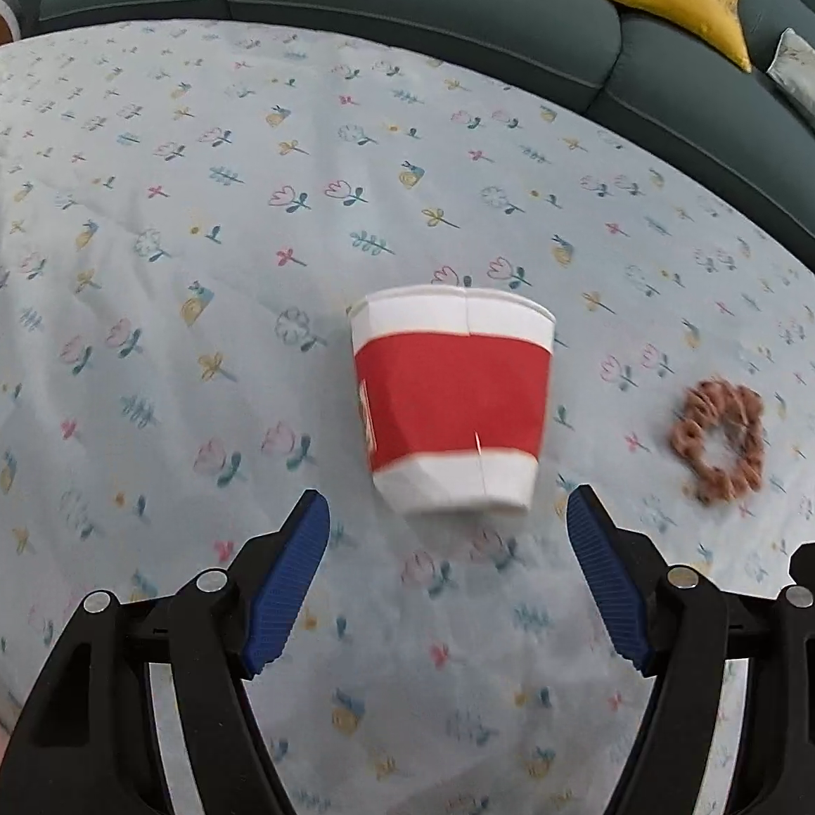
the red-and-white paper cup seen at (453, 367) breadth:
2.9 inches
the red-and-white paper cup seen at (453, 367) depth from viewpoint:
6.2 inches
